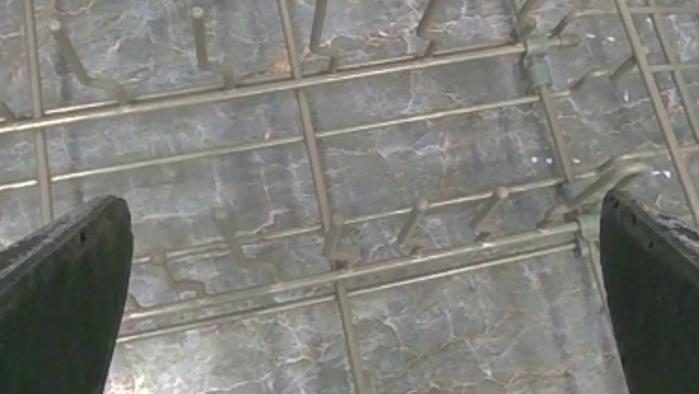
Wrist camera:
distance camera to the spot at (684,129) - 403 mm.
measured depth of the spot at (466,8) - 405 mm.
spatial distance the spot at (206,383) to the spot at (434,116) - 159 mm.
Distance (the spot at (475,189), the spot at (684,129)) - 117 mm.
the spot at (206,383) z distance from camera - 350 mm.
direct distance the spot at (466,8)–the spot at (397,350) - 173 mm.
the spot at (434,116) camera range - 388 mm.
